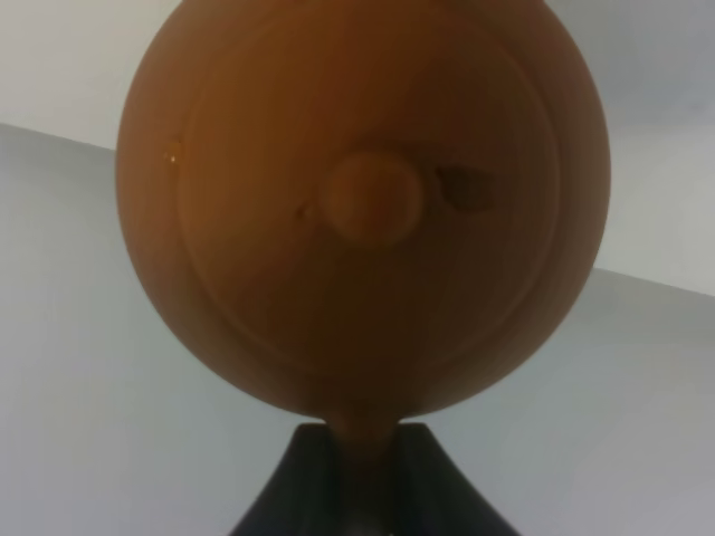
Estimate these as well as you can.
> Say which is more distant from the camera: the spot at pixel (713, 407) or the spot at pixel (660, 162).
That's the spot at pixel (713, 407).
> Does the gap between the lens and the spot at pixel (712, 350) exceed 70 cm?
no
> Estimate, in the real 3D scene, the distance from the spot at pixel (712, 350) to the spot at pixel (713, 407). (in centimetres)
They're about 2.9 cm apart.
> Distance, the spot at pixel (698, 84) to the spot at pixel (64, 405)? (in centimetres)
30.4 cm or so.
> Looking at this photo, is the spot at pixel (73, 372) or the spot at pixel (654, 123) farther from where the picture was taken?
The spot at pixel (73, 372), it's more distant.
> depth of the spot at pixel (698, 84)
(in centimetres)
The spot at pixel (698, 84) sits about 20.4 cm away.
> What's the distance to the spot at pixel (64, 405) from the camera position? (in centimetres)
I'd say 33.6 cm.
